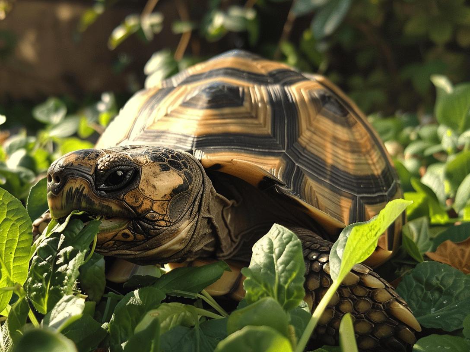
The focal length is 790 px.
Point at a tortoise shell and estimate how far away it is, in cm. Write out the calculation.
Location: (271, 136)
Endpoints: (142, 90), (399, 186)
Span in pixels = √((399 - 142)² + (186 - 90)²) = 274 px
Real span ≈ 14.7 cm
Distance = focal length · real span / span in pixels = 790 · 14.7 / 274 = 42.4 cm
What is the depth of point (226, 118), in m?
0.411
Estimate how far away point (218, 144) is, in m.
0.394
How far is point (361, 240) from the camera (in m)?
0.273
